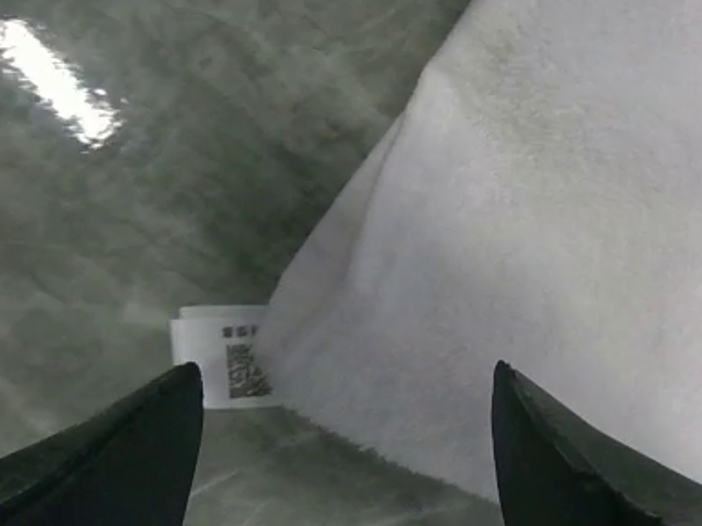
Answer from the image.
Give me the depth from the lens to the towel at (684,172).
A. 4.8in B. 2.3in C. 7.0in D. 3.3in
C
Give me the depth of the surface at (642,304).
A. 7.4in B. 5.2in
A
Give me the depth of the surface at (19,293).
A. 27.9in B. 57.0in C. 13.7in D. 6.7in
D
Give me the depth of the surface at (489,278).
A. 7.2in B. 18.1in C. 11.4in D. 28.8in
A
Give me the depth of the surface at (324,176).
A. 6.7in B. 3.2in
A
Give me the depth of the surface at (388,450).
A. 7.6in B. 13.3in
A
